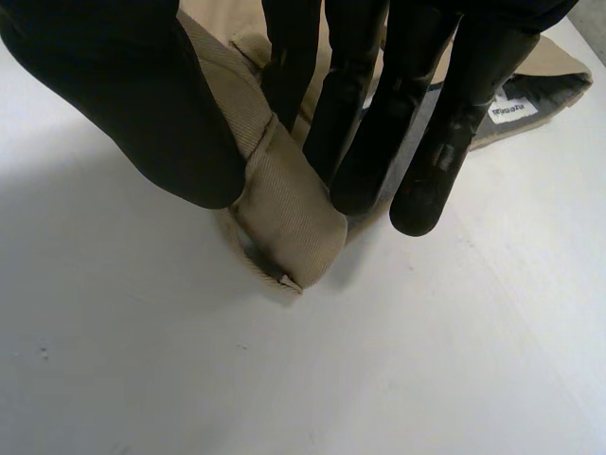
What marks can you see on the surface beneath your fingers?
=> It has a few small dark specks and scuffs.
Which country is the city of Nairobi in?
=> Nairobi is in Kenya.
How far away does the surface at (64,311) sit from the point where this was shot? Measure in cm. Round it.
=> 11 cm.
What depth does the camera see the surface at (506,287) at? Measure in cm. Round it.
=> 20 cm.
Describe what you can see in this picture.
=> Black robotic fingers are over a piece of folded tan fabric lying on a white surface.
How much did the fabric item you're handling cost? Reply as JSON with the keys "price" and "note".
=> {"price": null, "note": "The price can't be told from the photo."}
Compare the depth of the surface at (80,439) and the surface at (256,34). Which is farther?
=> The surface at (256,34).
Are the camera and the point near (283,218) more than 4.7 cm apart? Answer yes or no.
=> Yes.
